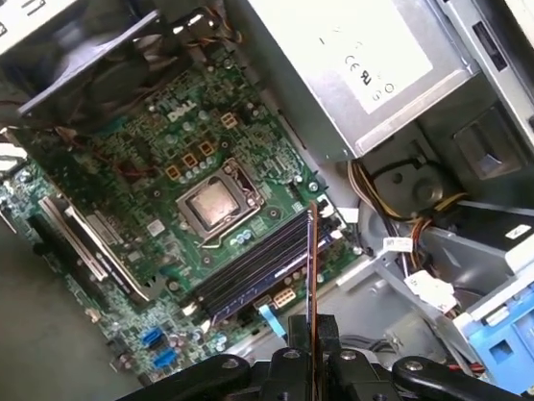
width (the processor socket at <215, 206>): 0.067 m
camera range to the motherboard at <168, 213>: 0.344 m
